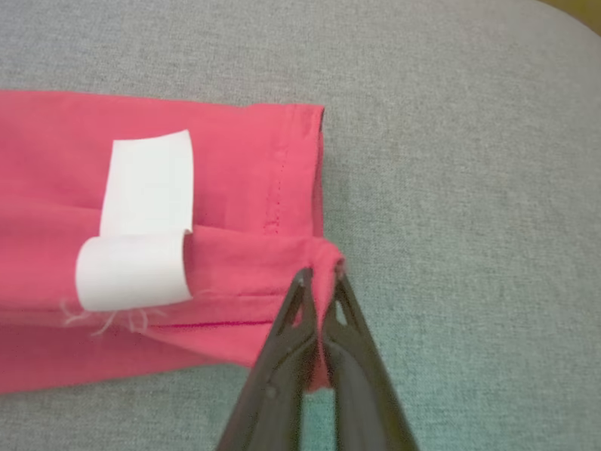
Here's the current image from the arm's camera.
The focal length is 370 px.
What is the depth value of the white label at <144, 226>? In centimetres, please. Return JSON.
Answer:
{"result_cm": 10.8}
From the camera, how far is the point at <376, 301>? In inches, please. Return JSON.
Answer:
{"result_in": 5.7}
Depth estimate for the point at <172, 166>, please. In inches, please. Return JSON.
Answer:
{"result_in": 4.6}
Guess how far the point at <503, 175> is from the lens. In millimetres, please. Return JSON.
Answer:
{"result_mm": 182}
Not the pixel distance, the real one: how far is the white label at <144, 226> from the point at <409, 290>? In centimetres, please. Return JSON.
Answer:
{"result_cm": 10.2}
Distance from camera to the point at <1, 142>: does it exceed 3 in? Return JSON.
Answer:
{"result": true}
